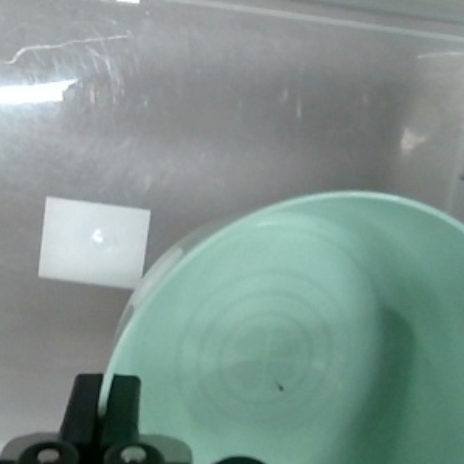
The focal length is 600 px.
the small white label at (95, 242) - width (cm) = 4
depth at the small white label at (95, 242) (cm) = 26
